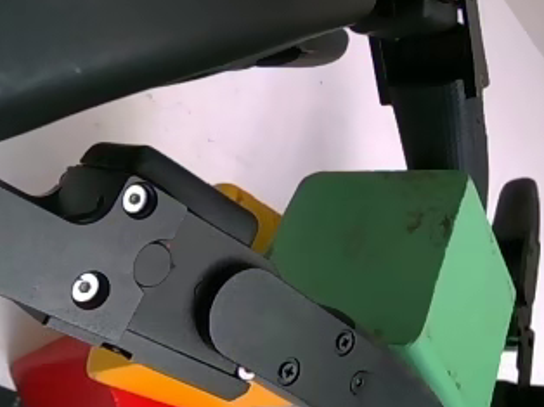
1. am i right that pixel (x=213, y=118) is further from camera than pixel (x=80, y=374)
Yes.
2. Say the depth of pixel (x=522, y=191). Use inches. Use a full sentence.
Pixel (x=522, y=191) lies at roughly 11.6 inches from the camera.
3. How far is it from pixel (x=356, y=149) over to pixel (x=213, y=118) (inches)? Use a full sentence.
The segment joining pixel (x=356, y=149) and pixel (x=213, y=118) has a length of 5.1 inches.
